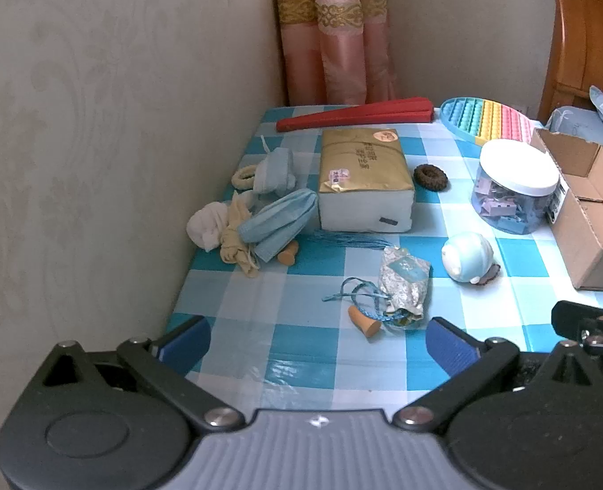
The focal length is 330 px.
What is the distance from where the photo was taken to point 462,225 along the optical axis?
0.341m

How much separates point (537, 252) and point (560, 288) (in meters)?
0.052

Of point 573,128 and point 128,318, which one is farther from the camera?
point 573,128

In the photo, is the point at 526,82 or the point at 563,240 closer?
the point at 563,240

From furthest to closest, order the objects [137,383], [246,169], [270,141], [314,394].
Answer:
[270,141] > [246,169] > [314,394] > [137,383]

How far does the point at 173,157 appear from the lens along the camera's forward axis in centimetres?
30.5

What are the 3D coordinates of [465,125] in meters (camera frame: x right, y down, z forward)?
(0.277, -0.203, 0.486)

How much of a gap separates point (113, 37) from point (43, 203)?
5.41 inches

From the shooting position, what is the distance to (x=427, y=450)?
0.158 ft

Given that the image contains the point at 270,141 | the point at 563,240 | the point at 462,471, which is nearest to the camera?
the point at 462,471

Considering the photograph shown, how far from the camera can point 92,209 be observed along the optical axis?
0.201m

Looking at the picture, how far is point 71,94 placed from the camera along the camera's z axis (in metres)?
0.162

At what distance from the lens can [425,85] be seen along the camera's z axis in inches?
44.08

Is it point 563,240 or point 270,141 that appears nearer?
point 563,240

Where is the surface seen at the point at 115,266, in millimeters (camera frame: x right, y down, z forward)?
(-146, 17, 229)

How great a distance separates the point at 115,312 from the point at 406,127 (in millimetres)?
500

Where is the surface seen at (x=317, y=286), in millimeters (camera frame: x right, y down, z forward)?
(15, 39, 309)

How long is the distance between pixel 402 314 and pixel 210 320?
0.563ft

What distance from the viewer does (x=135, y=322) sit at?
0.253 metres

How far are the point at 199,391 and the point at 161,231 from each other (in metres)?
0.252

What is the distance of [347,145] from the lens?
0.363m

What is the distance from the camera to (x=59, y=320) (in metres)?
0.168

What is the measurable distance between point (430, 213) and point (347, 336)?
183 millimetres
